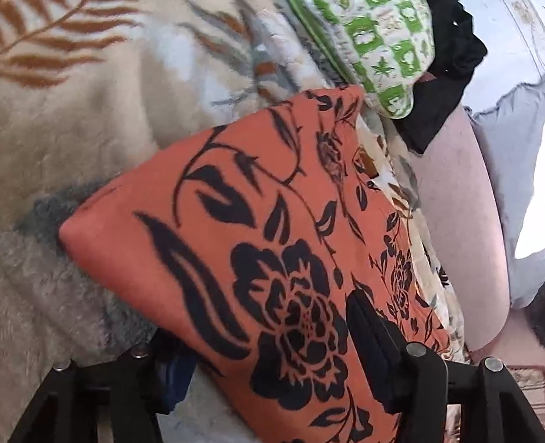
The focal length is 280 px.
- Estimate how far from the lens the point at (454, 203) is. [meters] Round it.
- 0.46 m
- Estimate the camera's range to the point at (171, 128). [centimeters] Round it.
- 13 cm
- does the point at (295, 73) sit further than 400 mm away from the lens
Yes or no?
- No
